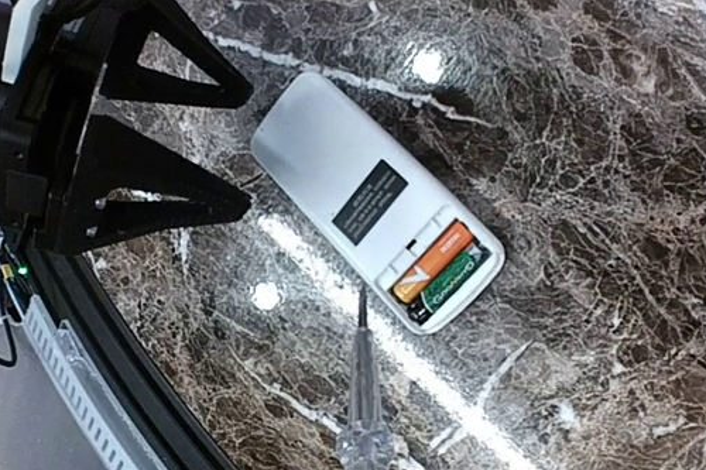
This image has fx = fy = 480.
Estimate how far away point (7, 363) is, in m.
0.376
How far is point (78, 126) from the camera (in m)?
0.141
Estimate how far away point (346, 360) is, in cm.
23.8
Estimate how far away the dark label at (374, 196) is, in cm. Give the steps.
True size: about 3.6 cm
Edge pixels: (343, 233), (395, 171)
Size in the image = sqrt((395 - 343)^2 + (233 - 171)^2) = 81 px
Distance = focal length * true size / size in the image = 480 * 3.6 / 81 = 21.3 cm
